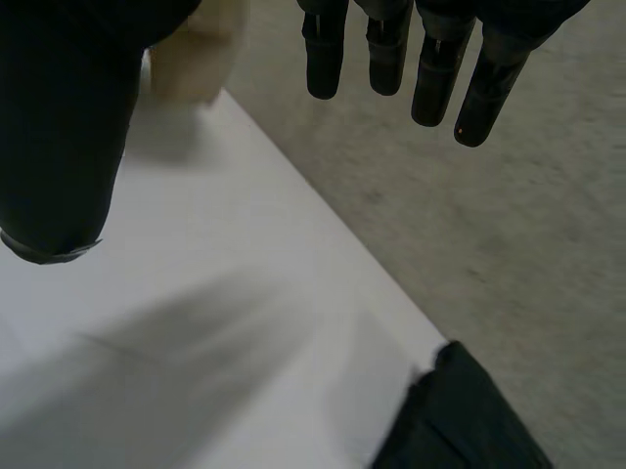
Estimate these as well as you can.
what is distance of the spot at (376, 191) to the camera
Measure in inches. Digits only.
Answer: 26.1
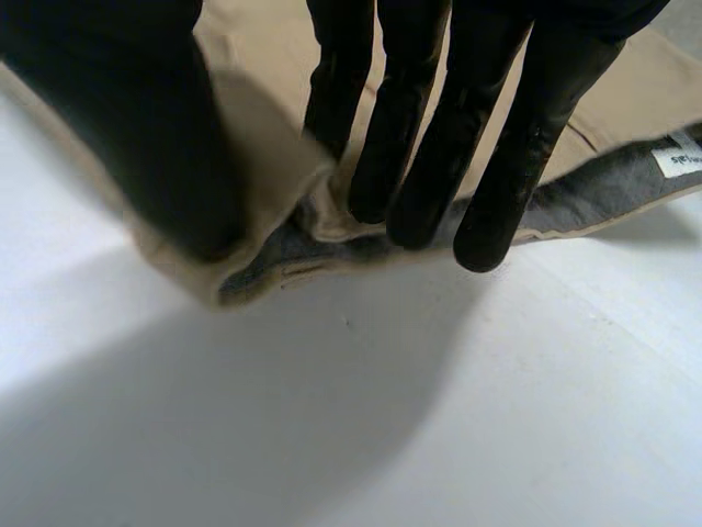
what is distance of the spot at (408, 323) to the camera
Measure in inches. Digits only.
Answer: 5.1
